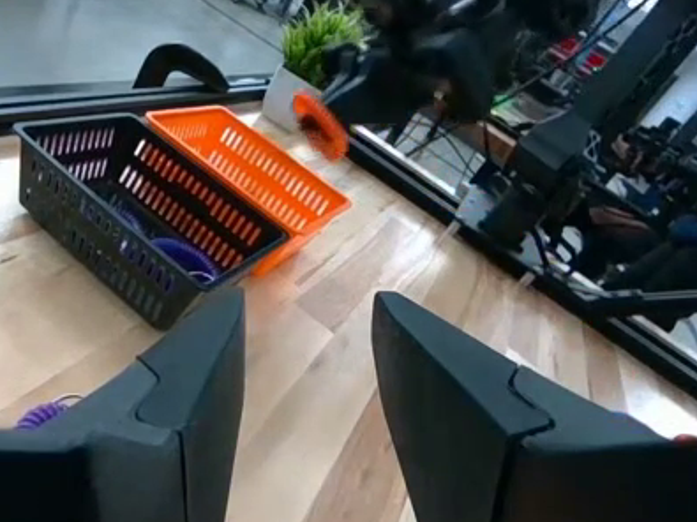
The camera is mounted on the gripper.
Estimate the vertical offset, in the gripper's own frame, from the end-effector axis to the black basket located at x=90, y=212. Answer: Down: 2.0 inches
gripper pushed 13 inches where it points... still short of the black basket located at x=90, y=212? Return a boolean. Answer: False
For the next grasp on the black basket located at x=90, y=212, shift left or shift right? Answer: Left
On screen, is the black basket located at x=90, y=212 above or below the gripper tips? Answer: Above
